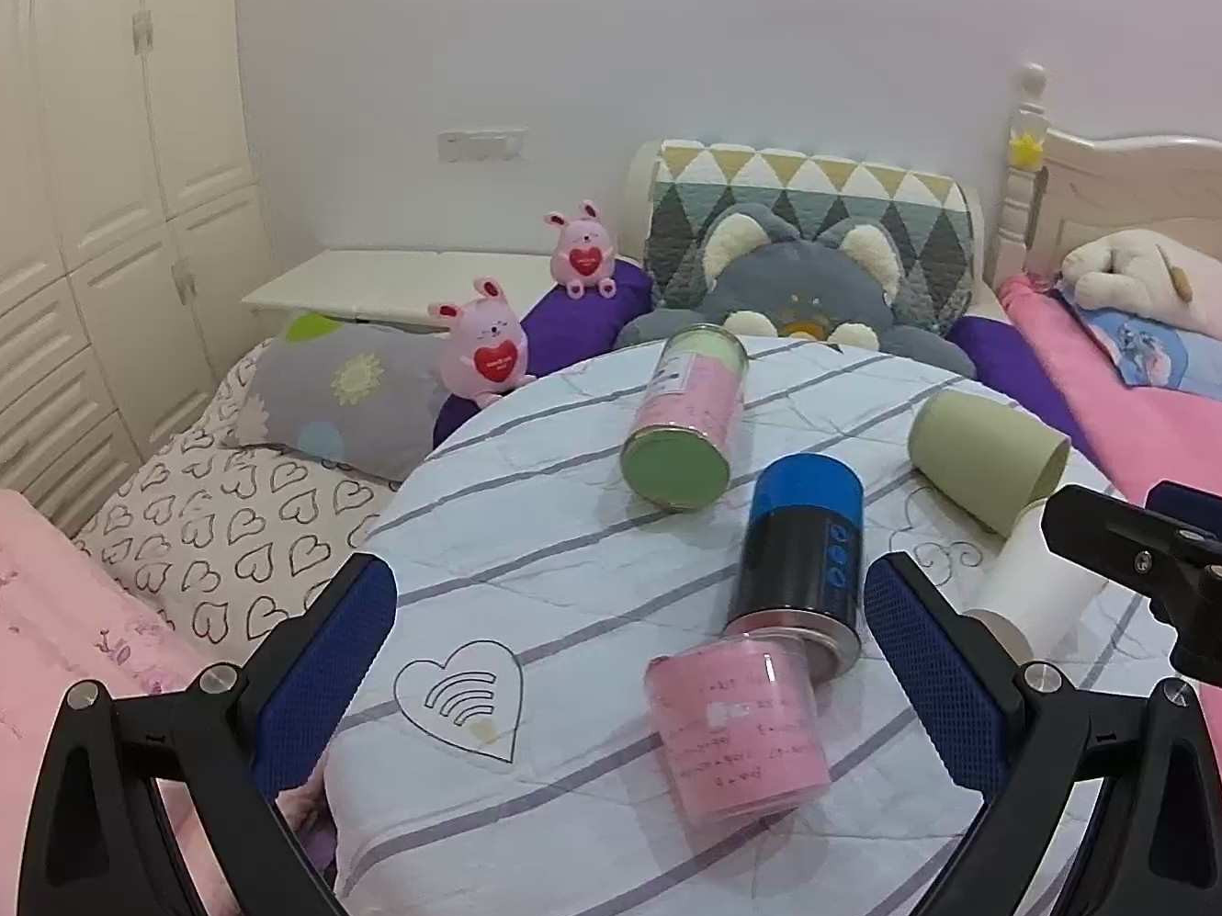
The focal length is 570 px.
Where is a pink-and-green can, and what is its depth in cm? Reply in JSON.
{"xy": [690, 415], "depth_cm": 32.6}
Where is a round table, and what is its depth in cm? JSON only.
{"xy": [546, 552], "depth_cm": 31.5}
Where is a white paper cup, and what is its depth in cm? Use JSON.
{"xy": [1038, 589], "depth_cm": 21.1}
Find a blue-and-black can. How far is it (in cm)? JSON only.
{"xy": [805, 547], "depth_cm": 24.3}
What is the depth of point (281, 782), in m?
0.06
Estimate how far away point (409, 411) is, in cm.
98.5
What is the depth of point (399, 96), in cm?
131.4
